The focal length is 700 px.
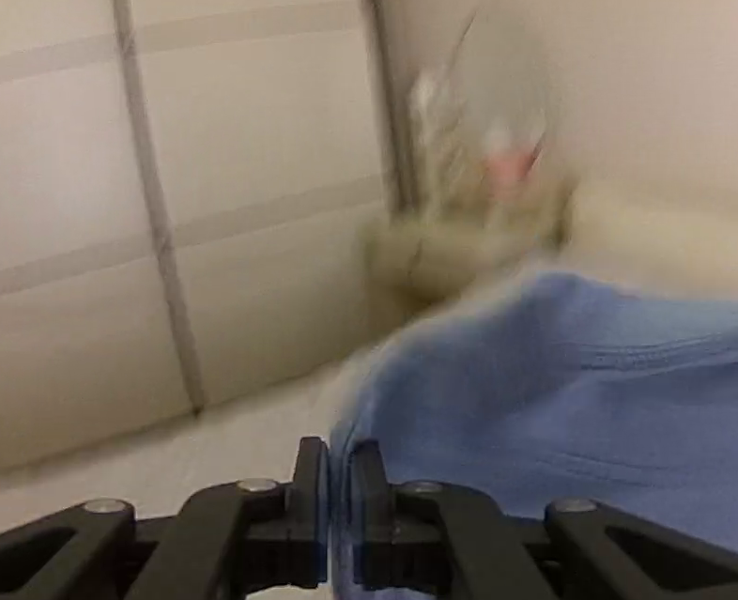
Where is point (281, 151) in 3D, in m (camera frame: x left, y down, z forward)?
(0.297, -0.505, 2.349)

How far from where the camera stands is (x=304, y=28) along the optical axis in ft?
7.63

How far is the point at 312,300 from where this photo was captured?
246.9cm

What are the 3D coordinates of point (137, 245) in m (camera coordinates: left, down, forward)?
(0.743, -0.175, 2.176)

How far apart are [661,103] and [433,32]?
959 millimetres

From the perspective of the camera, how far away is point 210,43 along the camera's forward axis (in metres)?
2.19

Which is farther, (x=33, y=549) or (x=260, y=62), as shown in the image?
(x=260, y=62)

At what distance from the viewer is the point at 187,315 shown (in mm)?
2266

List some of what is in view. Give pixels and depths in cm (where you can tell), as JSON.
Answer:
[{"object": "white bed", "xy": [188, 465], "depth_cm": 112.9}, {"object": "oval mirror", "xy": [498, 127]}, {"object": "white sliding wardrobe", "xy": [131, 155], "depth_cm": 214.4}]

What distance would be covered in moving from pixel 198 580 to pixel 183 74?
2.30 metres

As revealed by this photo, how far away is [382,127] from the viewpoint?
98.74 inches

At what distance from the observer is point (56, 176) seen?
2.04 metres

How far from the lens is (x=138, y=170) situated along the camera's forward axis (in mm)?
2160

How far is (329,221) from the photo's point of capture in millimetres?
2458

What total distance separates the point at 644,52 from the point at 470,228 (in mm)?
747

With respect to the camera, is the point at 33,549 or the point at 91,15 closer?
the point at 33,549

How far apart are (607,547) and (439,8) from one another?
7.945 ft
